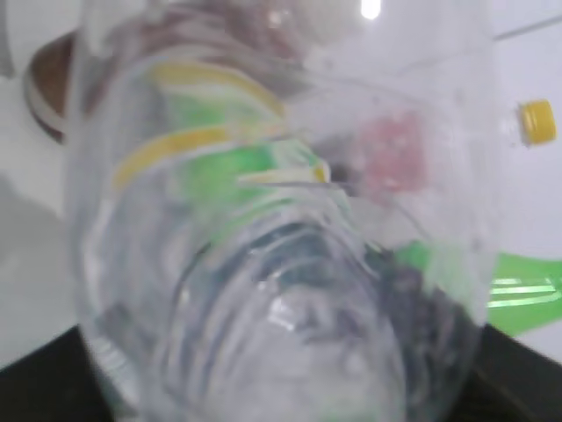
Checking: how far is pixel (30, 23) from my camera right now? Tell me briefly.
About 21.2 cm.

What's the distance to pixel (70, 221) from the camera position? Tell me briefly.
21.0 cm from the camera.

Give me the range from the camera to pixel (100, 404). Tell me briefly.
The camera is 7.0 cm from pixel (100, 404).

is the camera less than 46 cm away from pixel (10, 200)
yep

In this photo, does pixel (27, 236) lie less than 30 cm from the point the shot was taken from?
yep

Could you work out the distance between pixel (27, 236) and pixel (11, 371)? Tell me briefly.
Roughly 14.1 cm.

